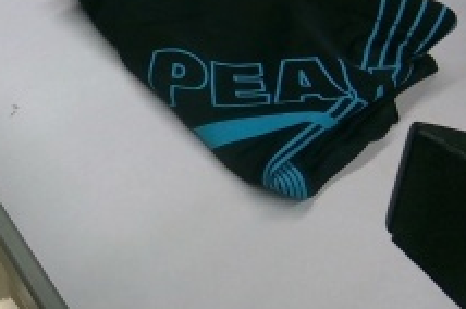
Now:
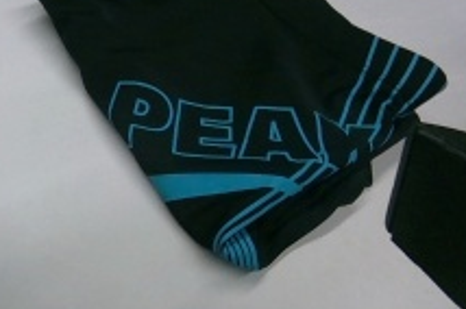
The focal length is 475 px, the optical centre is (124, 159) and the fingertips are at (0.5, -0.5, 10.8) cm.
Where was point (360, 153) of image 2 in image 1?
[385, 89]
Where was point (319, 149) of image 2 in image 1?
[347, 88]
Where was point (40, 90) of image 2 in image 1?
[81, 67]
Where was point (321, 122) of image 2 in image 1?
[345, 66]
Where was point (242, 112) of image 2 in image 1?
[271, 65]
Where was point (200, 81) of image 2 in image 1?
[228, 44]
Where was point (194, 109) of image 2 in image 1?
[226, 68]
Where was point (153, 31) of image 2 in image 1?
[178, 5]
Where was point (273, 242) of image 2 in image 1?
[317, 174]
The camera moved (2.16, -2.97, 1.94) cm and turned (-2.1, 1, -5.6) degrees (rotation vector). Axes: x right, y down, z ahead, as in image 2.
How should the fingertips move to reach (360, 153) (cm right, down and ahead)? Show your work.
Match in image 1: (385, 89)
Lens distortion: small
With the camera's turn undone = (385, 89) rotated by (2.1, -1, 5.6) degrees = (382, 97)
Disparity in y = 97 - 153 = -56 px
Pixels from centre = 97 - 159 = -62 px
Depth = (focal length * move down - pixels from centre * move ahead) / disparity = (475 * (-2.97) - (-62) * 1.94) / (-56) = (-1410.75 - (-120.28)) / (-56) = -1290.47 / (-56) = 23.0 cm
Right of the camera = (x - centre x) * depth / focal length = (360 - 124) * 23.0 / 475 = 11.4 cm
Down from the camera = (y - centre y) * depth / focal length = (153 - 159) * 23.0 / 475 = -0.3 cm
Offset = (right, down, depth) - fingertips = (11.4, -0.3, 23.0) - (0.5, -0.5, 10.8) = (10.9, 0.2, 12.2) cm
Between the fingers? no
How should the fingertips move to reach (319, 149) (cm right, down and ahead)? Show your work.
Match in image 1: (347, 88)
Lens distortion: small
With the camera's turn undone = (347, 88) rotated by (2.1, -1, 5.6) degrees = (345, 92)
Disparity in y = 92 - 149 = -57 px
Pixels from centre = 92 - 159 = -67 px
Depth = (focal length * move down - pixels from centre * move ahead) / disparity = (475 * (-2.97) - (-67) * 1.94) / (-57) = (-1410.75 - (-129.98)) / (-57) = -1280.77 / (-57) = 22.5 cm
Right of the camera = (x - centre x) * depth / focal length = (319 - 124) * 22.5 / 475 = 9.2 cm
Down from the camera = (y - centre y) * depth / focal length = (149 - 159) * 22.5 / 475 = -0.5 cm
Offset = (right, down, depth) - fingertips = (9.2, -0.5, 22.5) - (0.5, -0.5, 10.8) = (8.7, 0.0, 11.7) cm
Between the fingers? no
